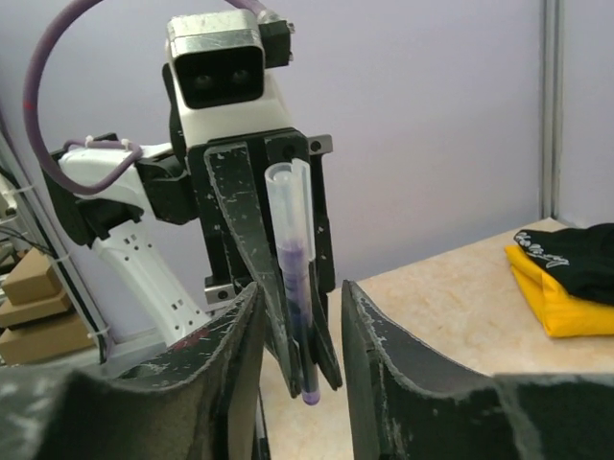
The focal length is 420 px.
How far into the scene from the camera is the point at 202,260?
850mm

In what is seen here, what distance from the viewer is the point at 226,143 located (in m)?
0.214

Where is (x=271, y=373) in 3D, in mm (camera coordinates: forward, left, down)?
(693, 58, 240)

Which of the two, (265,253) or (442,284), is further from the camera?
(442,284)

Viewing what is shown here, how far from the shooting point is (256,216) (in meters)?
0.204

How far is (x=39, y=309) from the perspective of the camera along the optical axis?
86.9cm

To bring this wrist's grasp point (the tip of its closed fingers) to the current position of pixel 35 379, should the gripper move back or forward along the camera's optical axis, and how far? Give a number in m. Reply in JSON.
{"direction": "back", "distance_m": 0.115}

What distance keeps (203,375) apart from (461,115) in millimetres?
878

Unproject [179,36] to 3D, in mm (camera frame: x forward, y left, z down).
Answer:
(185, 57, -86)

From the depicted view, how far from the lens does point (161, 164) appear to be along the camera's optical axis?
13.52 inches

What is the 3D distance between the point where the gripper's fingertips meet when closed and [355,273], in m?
0.792

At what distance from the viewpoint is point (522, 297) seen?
71.0cm

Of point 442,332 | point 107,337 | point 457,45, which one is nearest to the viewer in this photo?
point 442,332

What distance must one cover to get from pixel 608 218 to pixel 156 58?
90.2 cm

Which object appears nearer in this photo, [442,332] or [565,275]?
[565,275]

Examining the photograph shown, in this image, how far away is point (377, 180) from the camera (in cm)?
85.7

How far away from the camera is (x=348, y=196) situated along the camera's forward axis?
2.810 feet

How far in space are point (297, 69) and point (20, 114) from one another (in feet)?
1.531

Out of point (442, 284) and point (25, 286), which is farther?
point (25, 286)

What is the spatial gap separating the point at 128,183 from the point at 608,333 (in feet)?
2.174

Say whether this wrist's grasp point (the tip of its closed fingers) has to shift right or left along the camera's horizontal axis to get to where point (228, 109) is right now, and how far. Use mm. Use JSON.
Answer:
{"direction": "left", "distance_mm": 40}

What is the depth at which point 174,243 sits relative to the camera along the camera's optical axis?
2.710 feet

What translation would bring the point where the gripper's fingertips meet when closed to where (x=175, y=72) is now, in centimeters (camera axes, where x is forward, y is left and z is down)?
(4.4, 6.0, -9.4)

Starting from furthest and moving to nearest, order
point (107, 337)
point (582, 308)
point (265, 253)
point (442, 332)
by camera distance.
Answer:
point (107, 337), point (442, 332), point (582, 308), point (265, 253)

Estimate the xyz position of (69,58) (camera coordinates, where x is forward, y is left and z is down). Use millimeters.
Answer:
(661, 376, -271)

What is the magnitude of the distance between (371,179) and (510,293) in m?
0.340

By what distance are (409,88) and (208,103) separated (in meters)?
0.665
